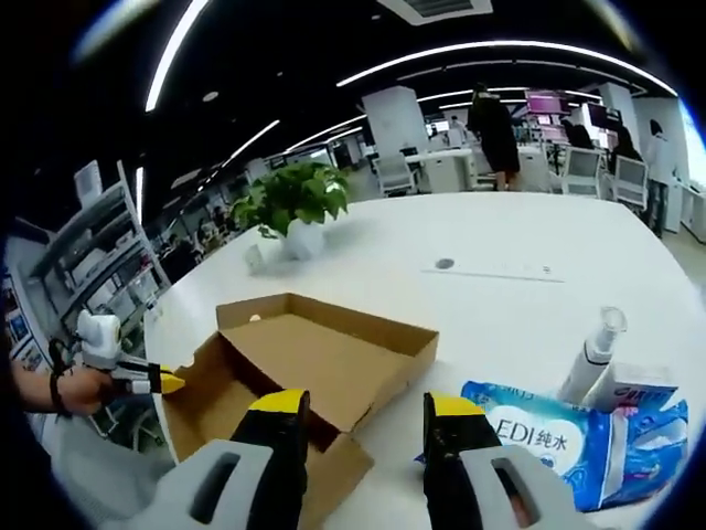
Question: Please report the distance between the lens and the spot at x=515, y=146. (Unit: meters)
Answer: Looks like 1.850 m.

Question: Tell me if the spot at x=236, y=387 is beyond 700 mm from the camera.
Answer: No

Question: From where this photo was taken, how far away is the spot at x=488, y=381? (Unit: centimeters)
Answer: Around 22.7 cm.

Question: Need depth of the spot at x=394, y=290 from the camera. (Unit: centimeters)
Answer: It's roughly 43.7 cm from the lens.

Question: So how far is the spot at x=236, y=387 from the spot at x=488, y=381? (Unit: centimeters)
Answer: Straight line: 37.5 cm.

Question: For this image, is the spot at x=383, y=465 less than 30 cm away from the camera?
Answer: Yes

